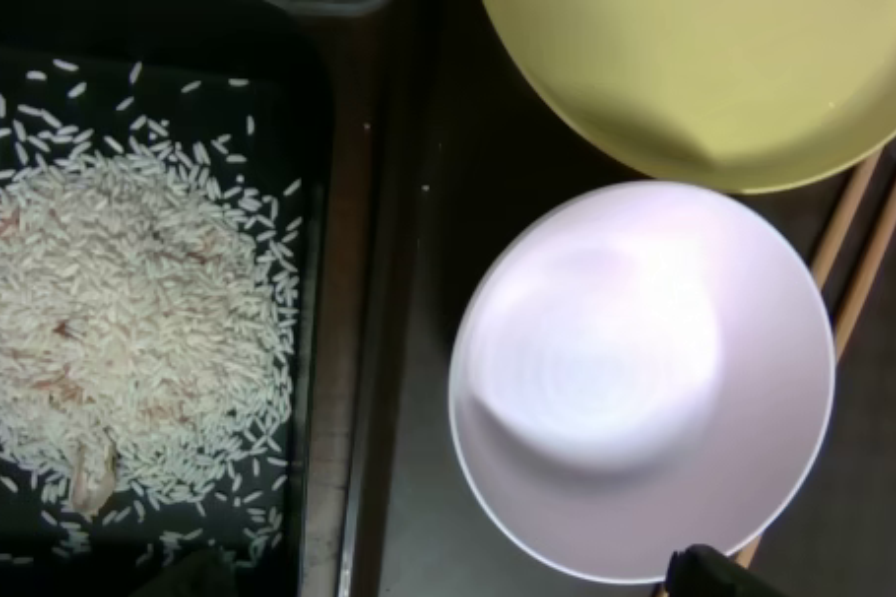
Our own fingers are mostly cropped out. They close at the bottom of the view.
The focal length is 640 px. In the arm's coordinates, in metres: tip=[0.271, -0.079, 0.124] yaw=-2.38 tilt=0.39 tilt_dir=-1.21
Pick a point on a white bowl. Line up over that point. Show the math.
White bowl: at (642, 383)
Spot straight below the gripper: (386, 413)
Error right in the picture ~ 0.093 m
Error up in the picture ~ 0.011 m
Picture right, in the arm's axes = (cos(yaw), sin(yaw)) = (cos(-2.38), sin(-2.38)) = (-0.724, -0.690)
Picture up, in the arm's axes = (-sin(yaw), cos(yaw)) = (0.690, -0.724)
Move = error right * picture right + error up * picture up = 0.093 * (-0.724, -0.690) + 0.011 * (0.690, -0.724) = (-0.060, -0.072) m
New position = tip + move = (0.271, -0.079) + (-0.060, -0.072) = (0.211, -0.151) m
Length of the move = sqrt((-0.060)**2 + (-0.072)**2) = 0.094 m
Lined up to begin with (within 0.02 m)? 0.094 >= 0.02, so no
